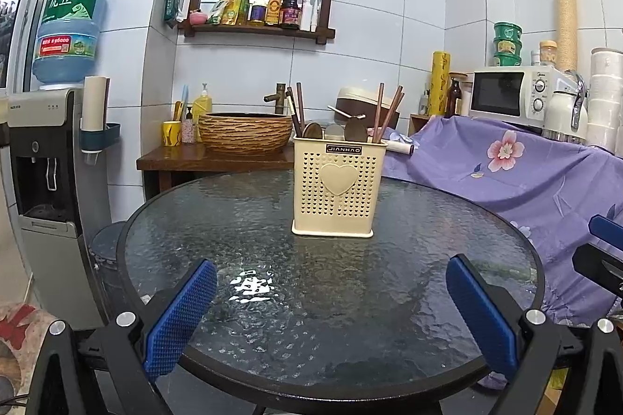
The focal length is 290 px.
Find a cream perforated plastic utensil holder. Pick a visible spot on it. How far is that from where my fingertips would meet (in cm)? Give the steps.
Where the fingertips would meet: at (331, 250), depth ≈ 13.1 cm
Cream perforated plastic utensil holder: at (334, 184), depth ≈ 43.9 cm
Ahead = object depth - fingertip depth = 43.9 - 13.1 = 30.8 cm
Right of the fingertips ≈ 0.3 cm
Down from the fingertips ≈ -2.1 cm
Total distance = sqrt(ahead^2 + right^2 + down^2) = sqrt(30.8^2 + 0.3^2 + (-2.1)^2) = 30.9 cm
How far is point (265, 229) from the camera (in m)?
0.469
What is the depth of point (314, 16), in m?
1.258
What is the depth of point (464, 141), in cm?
112.9
